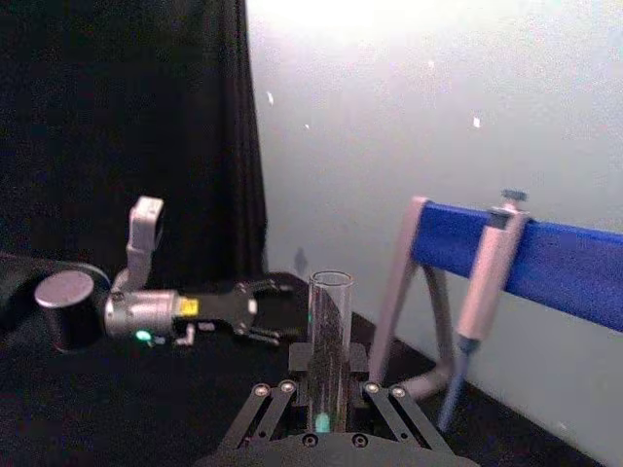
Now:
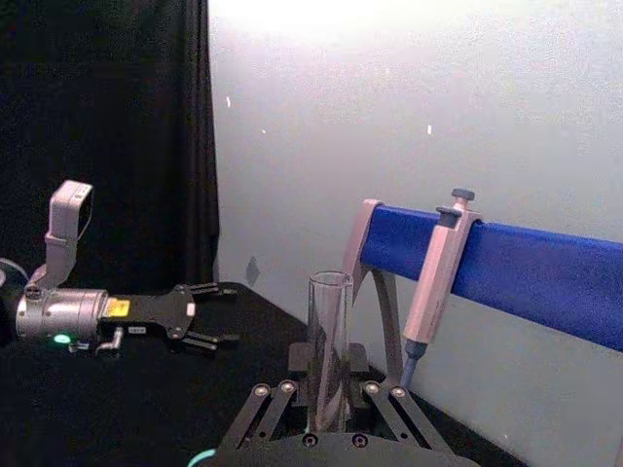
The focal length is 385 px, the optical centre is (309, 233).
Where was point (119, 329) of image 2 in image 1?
[190, 325]
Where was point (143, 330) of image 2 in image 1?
[211, 326]
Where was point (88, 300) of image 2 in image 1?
[162, 300]
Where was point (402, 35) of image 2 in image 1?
[447, 27]
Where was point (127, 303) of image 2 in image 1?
[195, 301]
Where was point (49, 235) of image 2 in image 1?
[130, 247]
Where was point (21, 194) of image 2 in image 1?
[88, 197]
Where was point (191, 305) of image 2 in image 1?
[252, 303]
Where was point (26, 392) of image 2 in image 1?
[111, 378]
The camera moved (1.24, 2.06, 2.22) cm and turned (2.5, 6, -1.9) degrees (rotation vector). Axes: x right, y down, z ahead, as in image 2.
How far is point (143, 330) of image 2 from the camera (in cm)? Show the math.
Same point in image 1: (211, 326)
Lens distortion: small
Without the rotation = (211, 326) rotated by (-2.5, -6, 1.9) degrees = (162, 343)
Parallax in x = 162 - 143 = 19 px
Pixels from centre = 162 - 309 = -147 px
Depth = (focal length * move right - pixels from centre * move ahead) / parallax = (385 * 1.24 - (-147) * 2.22) / 19 = (477.4 - (-326.34)) / 19 = 803.74 / 19 = 42.3 cm
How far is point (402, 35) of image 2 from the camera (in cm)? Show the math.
Same point in image 1: (447, 27)
Lens distortion: small
Without the rotation = (447, 27) rotated by (-2.5, -6, 1.9) degrees = (407, 58)
Parallax in y = 58 - 35 = 23 px
Pixels from centre = 58 - 233 = -175 px
Depth = (focal length * move down - pixels from centre * move ahead) / parallax = (385 * 2.06 - (-175) * 2.22) / 23 = (793.1 - (-388.5)) / 23 = 1181.6 / 23 = 51.4 cm
